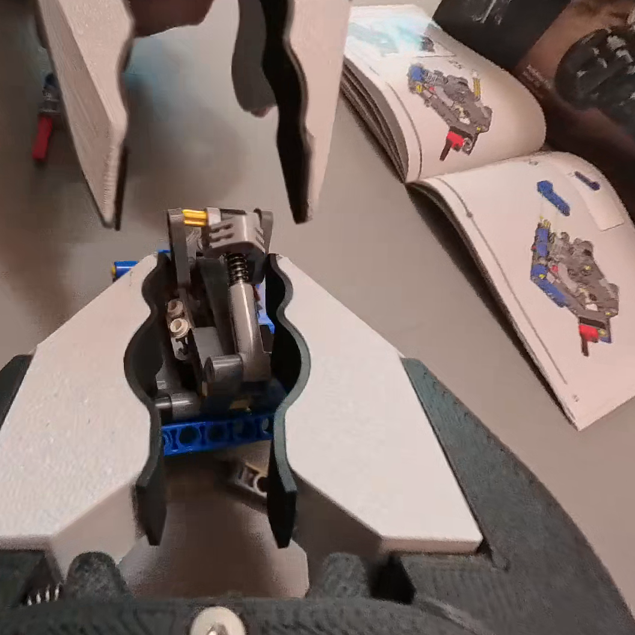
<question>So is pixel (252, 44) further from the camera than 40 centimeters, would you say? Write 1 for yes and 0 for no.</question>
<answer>0</answer>
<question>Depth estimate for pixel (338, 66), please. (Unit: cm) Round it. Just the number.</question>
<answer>14</answer>
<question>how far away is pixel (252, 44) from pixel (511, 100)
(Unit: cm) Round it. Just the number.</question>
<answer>18</answer>
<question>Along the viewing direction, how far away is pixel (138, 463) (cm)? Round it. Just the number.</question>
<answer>7</answer>
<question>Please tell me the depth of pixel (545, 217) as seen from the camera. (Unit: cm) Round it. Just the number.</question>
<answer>26</answer>
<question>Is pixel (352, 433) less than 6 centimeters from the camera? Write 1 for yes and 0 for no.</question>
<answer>0</answer>
